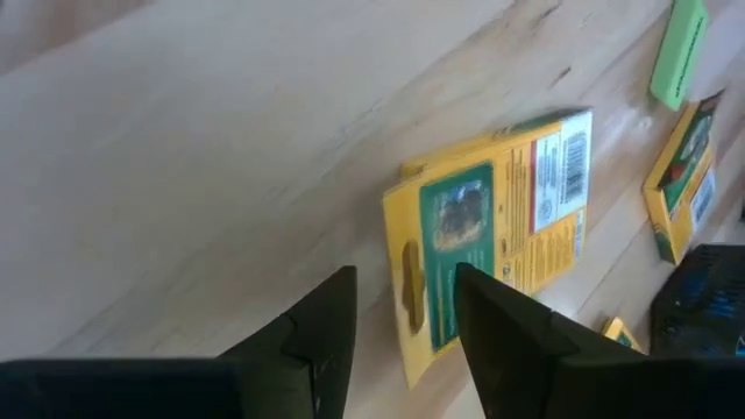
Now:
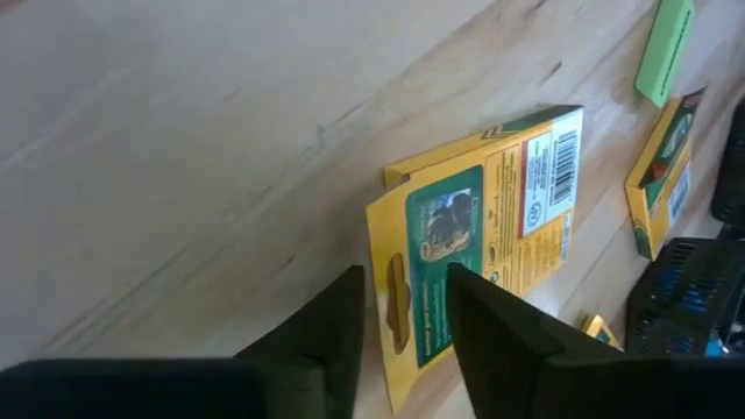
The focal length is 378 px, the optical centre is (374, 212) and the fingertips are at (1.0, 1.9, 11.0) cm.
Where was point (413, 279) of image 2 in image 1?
[427, 264]
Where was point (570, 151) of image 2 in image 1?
[580, 152]
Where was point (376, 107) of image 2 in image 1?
[393, 108]
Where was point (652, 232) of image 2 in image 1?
[674, 236]
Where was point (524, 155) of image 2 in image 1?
[533, 153]
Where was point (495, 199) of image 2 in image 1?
[505, 194]
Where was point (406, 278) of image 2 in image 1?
[420, 264]
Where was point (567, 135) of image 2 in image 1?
[576, 136]
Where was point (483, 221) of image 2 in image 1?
[494, 215]
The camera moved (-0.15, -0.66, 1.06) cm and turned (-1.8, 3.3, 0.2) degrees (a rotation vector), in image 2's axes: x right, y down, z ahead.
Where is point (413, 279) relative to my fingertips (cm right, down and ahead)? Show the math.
In image 1: (427, 264)
Lens distortion: small
Corrected for the turn = (427, 264) rotated by (1.8, -3.3, -0.2) degrees = (405, 252)
Shift in y = 252 - 279 = -27 px
Pixels from centre = 252 - 212 = 40 px
Depth = (focal length * move down - pixels from centre * move ahead) / shift = (378 * (-0.66) - 40 * 1.06) / (-27) = (-249.48 - 42.4) / (-27) = -291.88 / (-27) = 10.8 cm
Right of the camera = (x - centre x) * depth / focal length = (413 - 374) * 10.8 / 378 = 1.1 cm
Down from the camera = (y - centre y) * depth / focal length = (279 - 212) * 10.8 / 378 = 1.9 cm
Offset = (right, down, depth) - fingertips = (1.1, 1.9, 10.8) - (1.0, 1.9, 11.0) = (0.1, 0.0, -0.2) cm
Is that point where the fingertips would close? yes
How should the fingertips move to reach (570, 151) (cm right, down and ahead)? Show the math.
In image 1: (580, 152)
Lens distortion: small
Corrected for the turn = (580, 152) rotated by (1.8, -3.3, -0.2) degrees = (553, 141)
Shift in x = 553 - 570 = -17 px
Pixels from centre = 553 - 374 = 179 px
Depth = (focal length * move right - pixels from centre * move ahead) / shift = (378 * (-0.15) - 179 * 1.06) / (-17) = (-56.7 - 189.74) / (-17) = -246.44 / (-17) = 14.5 cm
Right of the camera = (x - centre x) * depth / focal length = (570 - 374) * 14.5 / 378 = 7.5 cm
Down from the camera = (y - centre y) * depth / focal length = (151 - 212) * 14.5 / 378 = -2.3 cm
Offset = (right, down, depth) - fingertips = (7.5, -2.3, 14.5) - (1.0, 1.9, 11.0) = (6.5, -4.2, 3.5) cm
Is that point where the fingertips would close? no
